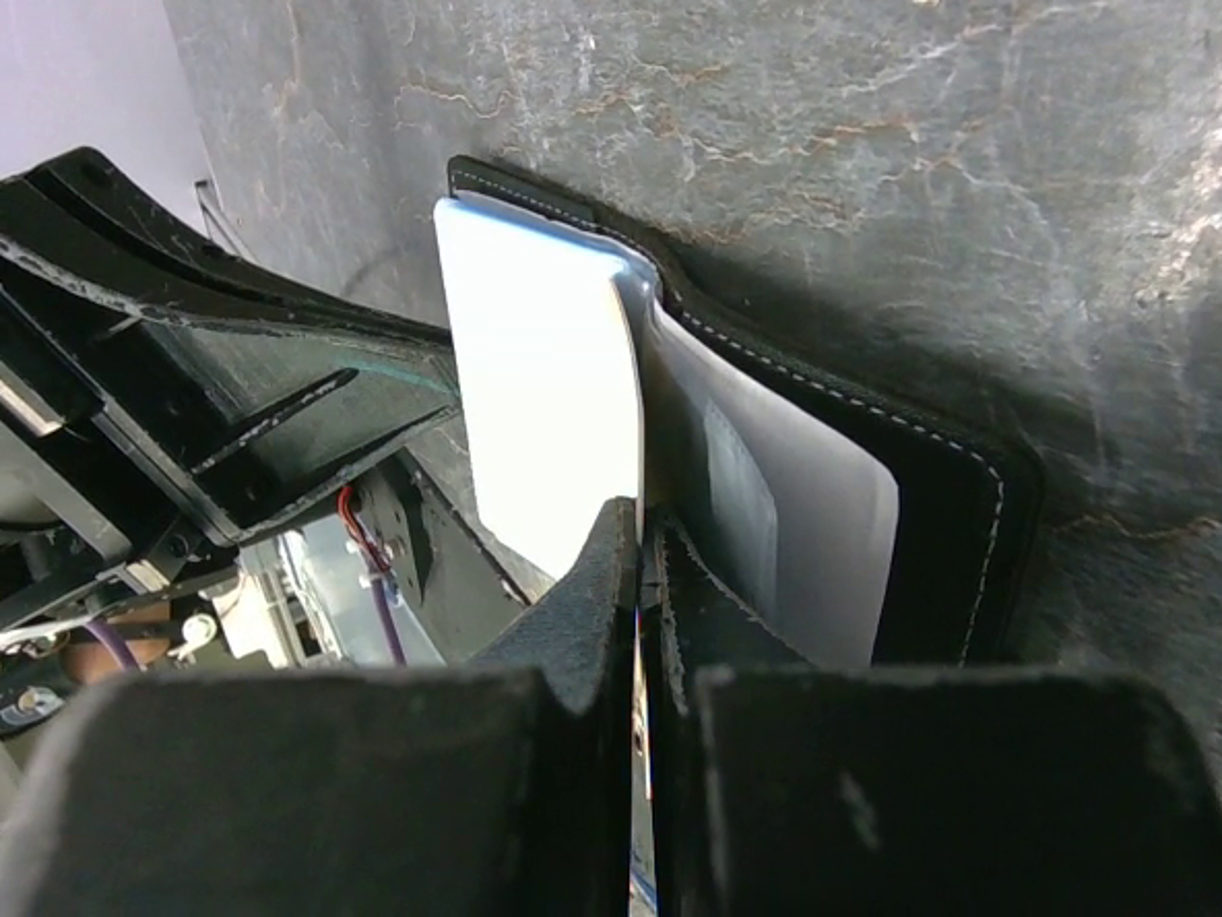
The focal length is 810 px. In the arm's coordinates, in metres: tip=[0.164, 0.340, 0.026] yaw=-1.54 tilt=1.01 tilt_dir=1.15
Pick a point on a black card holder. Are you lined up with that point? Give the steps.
Black card holder: pixel (969, 484)
Going straight down, the gripper lands at: (687, 499)
Offset right in the picture ≈ 0.056 m
Offset up in the picture ≈ 0.032 m
Picture right, in the arm's axes = (cos(yaw), sin(yaw)) = (cos(-1.54), sin(-1.54)) = (0.031, -1.000)
Picture up, in the arm's axes = (-sin(yaw), cos(yaw)) = (1.000, 0.031)
Move = offset right × picture right + offset up × picture up = 0.056 × (0.031, -1.000) + 0.032 × (1.000, 0.031) = (0.034, -0.055) m
New position = tip + move = (0.164, 0.340) + (0.034, -0.055) = (0.198, 0.285) m
Length of the move = √(0.034² + (-0.055)²) = 0.065 m
Lined up (within 0.02 m)? 0.065 ≥ 0.02, so no
